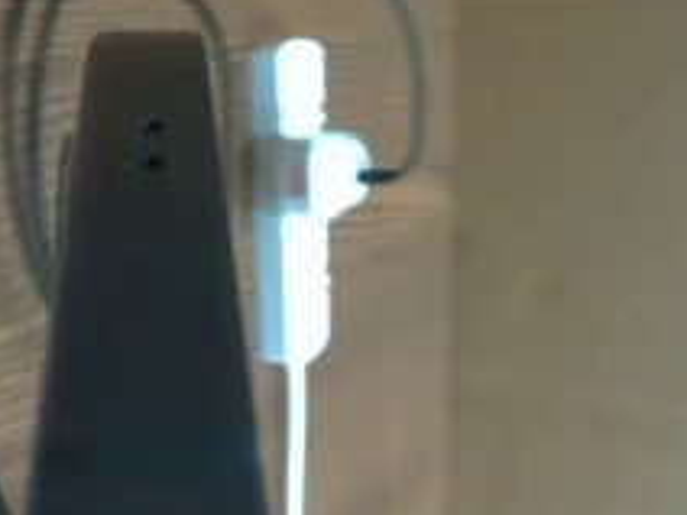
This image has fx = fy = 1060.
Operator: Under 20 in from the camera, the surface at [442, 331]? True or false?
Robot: False.
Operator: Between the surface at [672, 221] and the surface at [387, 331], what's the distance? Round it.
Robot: Around 10 in.
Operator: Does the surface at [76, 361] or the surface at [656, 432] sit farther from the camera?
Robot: The surface at [656, 432].
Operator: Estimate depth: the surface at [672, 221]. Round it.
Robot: Around 38 in.
